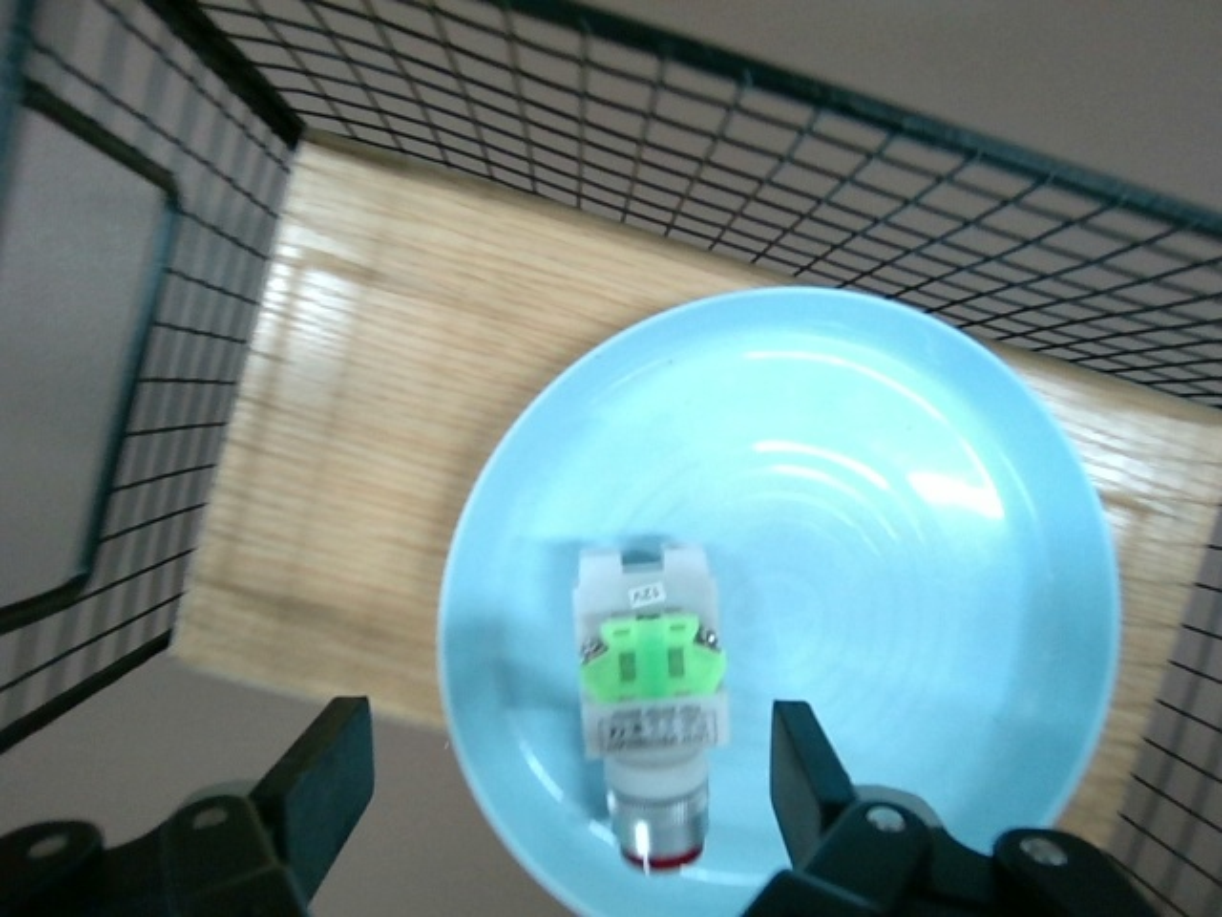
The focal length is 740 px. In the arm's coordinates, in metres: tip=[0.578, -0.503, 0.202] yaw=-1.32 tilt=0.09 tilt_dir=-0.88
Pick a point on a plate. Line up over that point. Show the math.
Plate: pixel (915, 575)
Going straight down, the gripper lands at: (568, 681)
Gap right in the image ≈ 0.100 m
Gap up in the image ≈ 0.027 m
Image right, in the arm's axes = (cos(yaw), sin(yaw)) = (cos(-1.32), sin(-1.32)) = (0.248, -0.969)
Image up, in the arm's axes = (-sin(yaw), cos(yaw)) = (0.969, 0.248)
Move = gap right · image right + gap up · image up = 0.100 · (0.248, -0.969) + 0.027 · (0.969, 0.248) = (0.051, -0.090) m
Target = tip + move = (0.578, -0.503) + (0.051, -0.090) = (0.629, -0.593) m
Length of the move = √(0.051² + (-0.090)²) = 0.103 m
Lined up before the move (within 0.02 m)? 0.103 ≥ 0.02, so no
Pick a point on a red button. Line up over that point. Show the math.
Red button: pixel (650, 717)
Going straight down, the gripper lands at: (568, 681)
Gap right in the image ≈ 0.019 m
Gap up in the image ≈ -0.001 m
Image right, in the arm's axes = (cos(yaw), sin(yaw)) = (cos(-1.32), sin(-1.32)) = (0.248, -0.969)
Image up, in the arm's axes = (-sin(yaw), cos(yaw)) = (0.969, 0.248)
Move = gap right · image right + gap up · image up = 0.019 · (0.248, -0.969) + (-0.001) · (0.969, 0.248) = (0.004, -0.019) m
Target = tip + move = (0.578, -0.503) + (0.004, -0.019) = (0.582, -0.522) m
Length of the move = √(0.004² + (-0.019)²) = 0.019 m
Lined up before the move (within 0.02 m)? 0.019 < 0.02, so yes
